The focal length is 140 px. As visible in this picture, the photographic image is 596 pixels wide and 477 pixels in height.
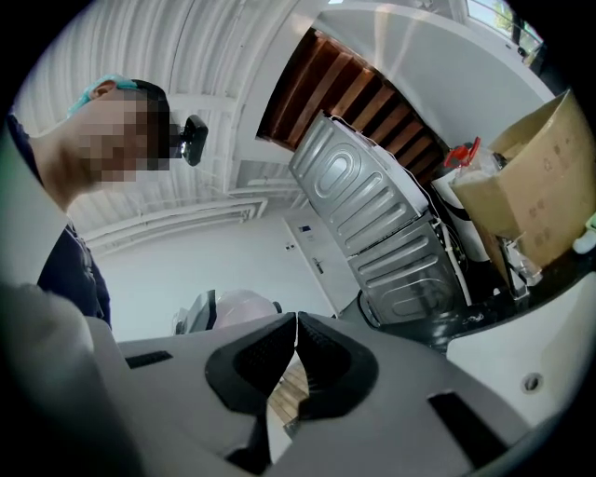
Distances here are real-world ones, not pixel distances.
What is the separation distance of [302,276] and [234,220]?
1.44m

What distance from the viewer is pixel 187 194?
158.6cm

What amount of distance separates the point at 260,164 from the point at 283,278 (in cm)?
172.8

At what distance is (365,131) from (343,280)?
2421mm

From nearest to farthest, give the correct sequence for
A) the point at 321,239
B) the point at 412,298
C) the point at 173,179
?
the point at 412,298 → the point at 173,179 → the point at 321,239

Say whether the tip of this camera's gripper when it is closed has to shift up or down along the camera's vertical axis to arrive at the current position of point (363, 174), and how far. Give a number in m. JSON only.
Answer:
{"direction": "up", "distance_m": 0.386}

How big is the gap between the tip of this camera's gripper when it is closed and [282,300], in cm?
201.5

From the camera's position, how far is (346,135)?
0.63 meters

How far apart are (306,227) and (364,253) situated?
217.0 centimetres

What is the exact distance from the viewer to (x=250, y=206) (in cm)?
210.7

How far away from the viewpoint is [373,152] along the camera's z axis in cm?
62.9

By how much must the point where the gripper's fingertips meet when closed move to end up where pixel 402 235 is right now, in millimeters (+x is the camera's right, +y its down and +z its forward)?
(487, -78, 457)

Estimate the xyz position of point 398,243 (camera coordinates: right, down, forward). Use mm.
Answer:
(472, 14, 588)

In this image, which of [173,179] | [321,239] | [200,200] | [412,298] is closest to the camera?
[412,298]

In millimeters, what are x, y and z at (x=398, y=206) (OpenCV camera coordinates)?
(451, -157, 553)

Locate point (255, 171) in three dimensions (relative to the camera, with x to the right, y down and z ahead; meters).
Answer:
(-0.645, -1.027, 1.921)

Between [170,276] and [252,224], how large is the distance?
1446 millimetres

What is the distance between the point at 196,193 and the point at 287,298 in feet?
6.59

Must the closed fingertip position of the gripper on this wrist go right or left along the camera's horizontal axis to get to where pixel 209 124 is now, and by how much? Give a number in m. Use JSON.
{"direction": "left", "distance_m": 0.903}

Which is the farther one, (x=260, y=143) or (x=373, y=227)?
(x=260, y=143)

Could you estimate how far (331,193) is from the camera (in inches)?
31.39

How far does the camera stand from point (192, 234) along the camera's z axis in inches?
69.39

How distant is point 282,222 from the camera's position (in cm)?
265.5

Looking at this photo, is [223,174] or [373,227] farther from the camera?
[223,174]

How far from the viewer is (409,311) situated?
23.23 inches

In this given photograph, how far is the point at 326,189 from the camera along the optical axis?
2.677ft
